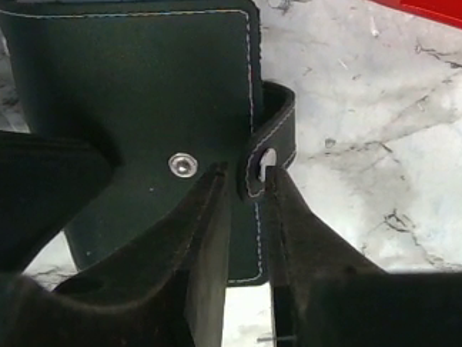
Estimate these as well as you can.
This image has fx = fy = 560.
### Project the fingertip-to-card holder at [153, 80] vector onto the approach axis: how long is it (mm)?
27 mm

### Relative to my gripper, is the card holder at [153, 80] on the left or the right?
left

